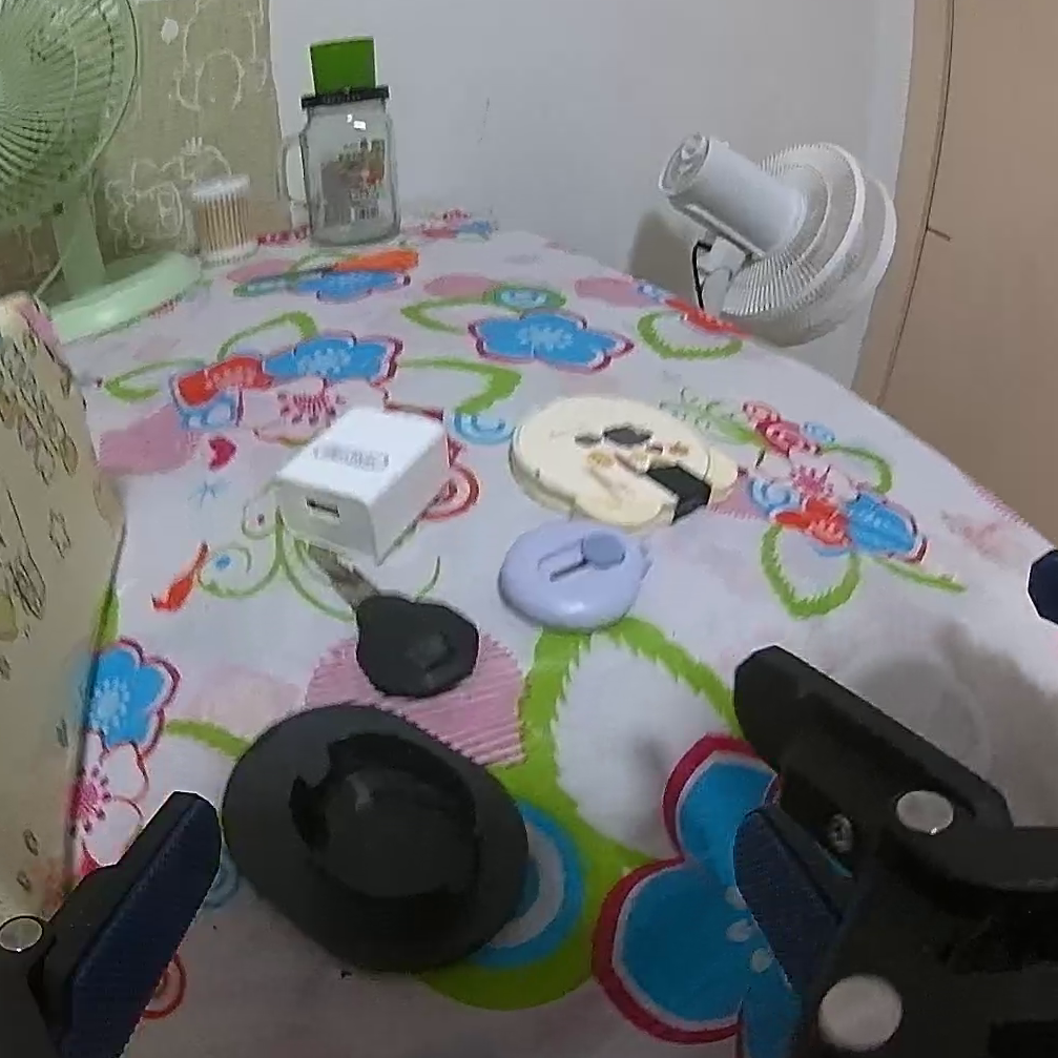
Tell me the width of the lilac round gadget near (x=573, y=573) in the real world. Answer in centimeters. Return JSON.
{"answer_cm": 3.8}

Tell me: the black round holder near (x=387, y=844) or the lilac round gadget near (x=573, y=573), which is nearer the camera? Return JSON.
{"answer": "black round holder"}

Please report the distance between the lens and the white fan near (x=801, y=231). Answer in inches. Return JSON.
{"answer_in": 22.3}

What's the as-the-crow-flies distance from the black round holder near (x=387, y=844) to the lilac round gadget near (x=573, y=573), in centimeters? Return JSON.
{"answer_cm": 9.0}

